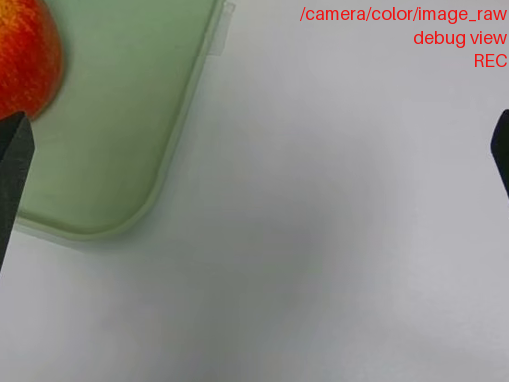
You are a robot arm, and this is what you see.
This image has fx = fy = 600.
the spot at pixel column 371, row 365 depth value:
25.9 centimetres
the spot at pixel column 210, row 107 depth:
29.3 centimetres
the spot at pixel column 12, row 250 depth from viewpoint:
28.0 centimetres
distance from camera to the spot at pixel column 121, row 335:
26.8 centimetres
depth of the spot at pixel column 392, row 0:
30.2 centimetres
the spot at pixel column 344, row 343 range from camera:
26.2 centimetres
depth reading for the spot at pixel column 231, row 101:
29.3 centimetres
